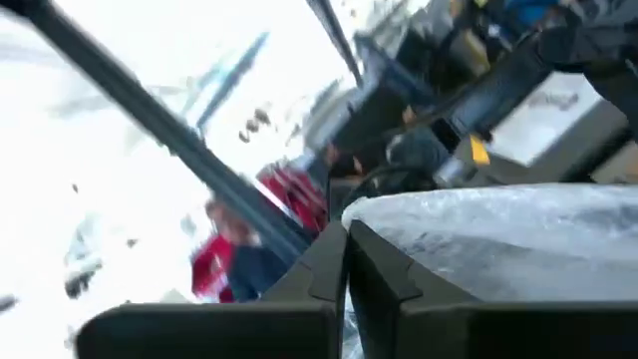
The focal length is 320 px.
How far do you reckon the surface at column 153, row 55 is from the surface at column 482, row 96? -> Somewhere around 2377 millimetres.
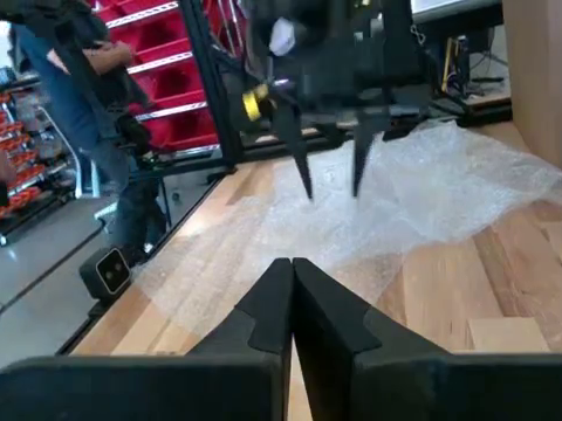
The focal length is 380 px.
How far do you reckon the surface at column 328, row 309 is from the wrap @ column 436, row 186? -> Somewhere around 464 millimetres.
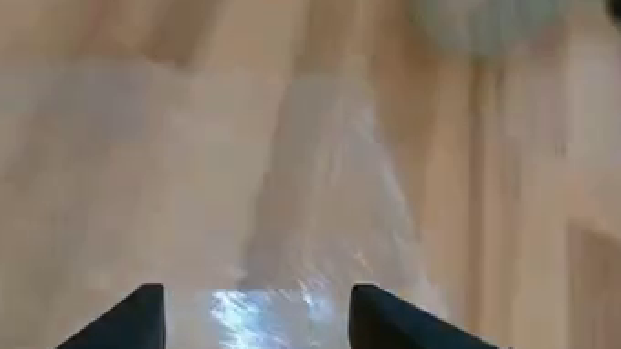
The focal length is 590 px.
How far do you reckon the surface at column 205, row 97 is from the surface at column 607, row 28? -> Somewhere around 300 millimetres.
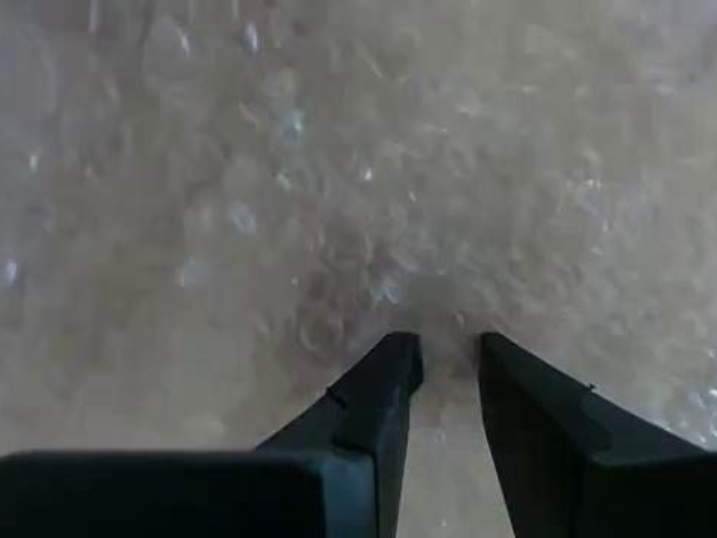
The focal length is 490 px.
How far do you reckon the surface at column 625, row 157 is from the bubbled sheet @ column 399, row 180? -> Somewhere around 49 millimetres.
